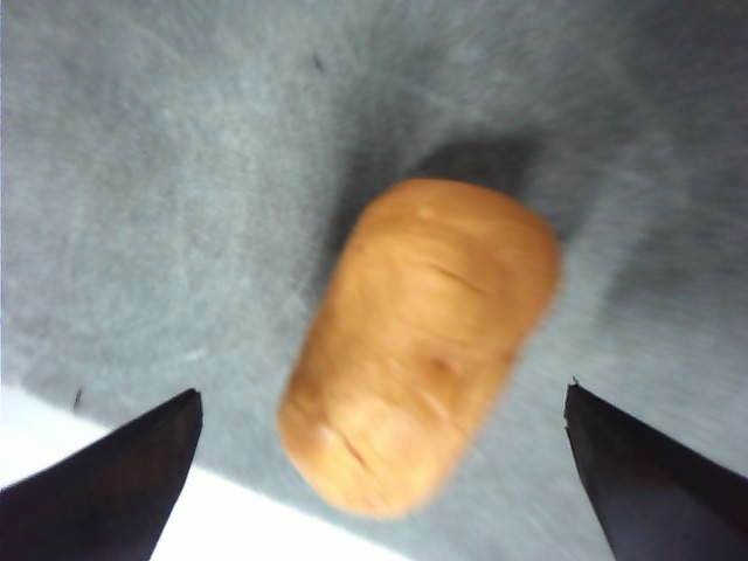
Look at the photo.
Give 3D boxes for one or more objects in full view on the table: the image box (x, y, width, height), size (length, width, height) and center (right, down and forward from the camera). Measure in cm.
brown bread roll: [278, 179, 282, 339], [7.6, 4.1, 5.2], [0.9, 1.1, 13.0] cm

